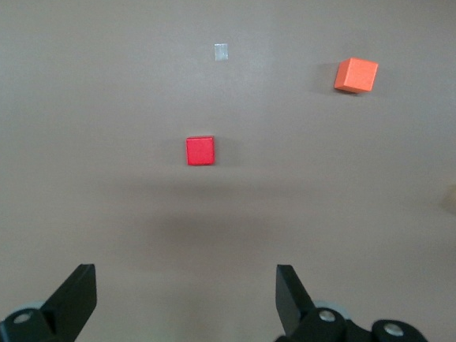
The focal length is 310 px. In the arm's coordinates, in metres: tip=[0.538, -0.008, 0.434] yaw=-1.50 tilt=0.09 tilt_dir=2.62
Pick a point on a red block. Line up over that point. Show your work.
Red block: at (199, 146)
Where the gripper would land: (211, 156)
Error right in the image ≈ -0.021 m
Error up in the image ≈ 0.017 m
Image right, in the arm's axes = (cos(yaw), sin(yaw)) = (cos(-1.50), sin(-1.50)) = (0.071, -0.997)
Image up, in the arm's axes = (-sin(yaw), cos(yaw)) = (0.997, 0.071)
Move = error right × image right + error up × image up = -0.021 × (0.071, -0.997) + 0.017 × (0.997, 0.071) = (0.015, 0.022) m
Goal = tip + move = (0.538, -0.008) + (0.015, 0.022) = (0.553, 0.014) m
Length of the move = √(0.015² + 0.022²) = 0.027 m
Lined up already (within 0.02 m)? 0.027 ≥ 0.02, so no
